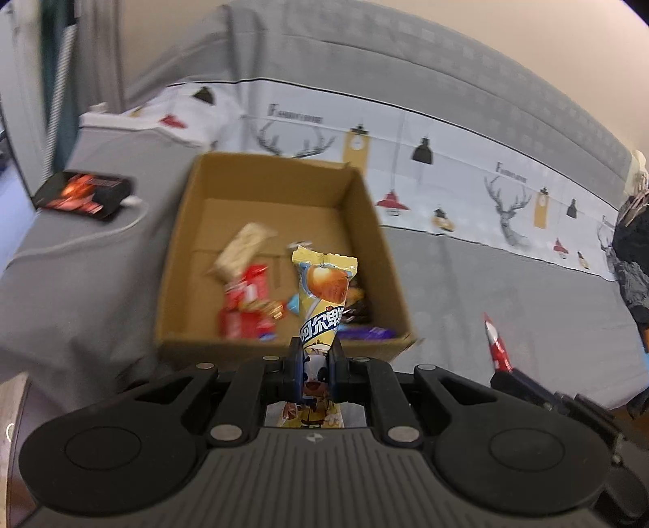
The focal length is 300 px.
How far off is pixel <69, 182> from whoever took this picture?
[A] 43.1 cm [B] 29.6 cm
B
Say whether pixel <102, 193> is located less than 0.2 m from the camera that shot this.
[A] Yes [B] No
B
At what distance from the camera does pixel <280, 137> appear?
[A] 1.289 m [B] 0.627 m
B
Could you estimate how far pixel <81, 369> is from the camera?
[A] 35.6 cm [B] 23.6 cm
B
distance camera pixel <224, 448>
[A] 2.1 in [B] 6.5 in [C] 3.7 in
A
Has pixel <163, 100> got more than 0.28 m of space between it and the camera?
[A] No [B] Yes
B
